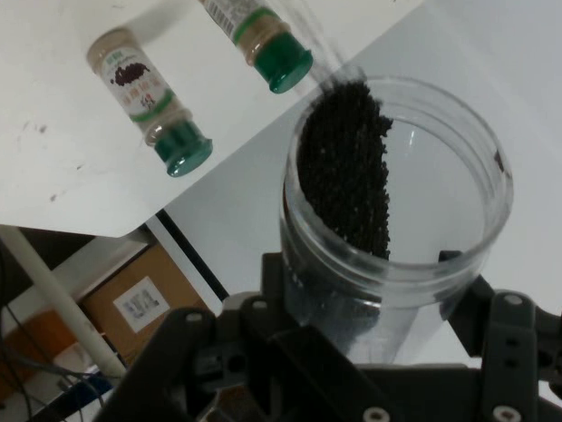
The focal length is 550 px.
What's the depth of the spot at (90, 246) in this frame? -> 115.2cm.
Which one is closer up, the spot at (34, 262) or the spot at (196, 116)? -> The spot at (196, 116).
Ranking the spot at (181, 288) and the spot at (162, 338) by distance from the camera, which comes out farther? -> The spot at (181, 288).
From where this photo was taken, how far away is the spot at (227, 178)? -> 109.0cm.
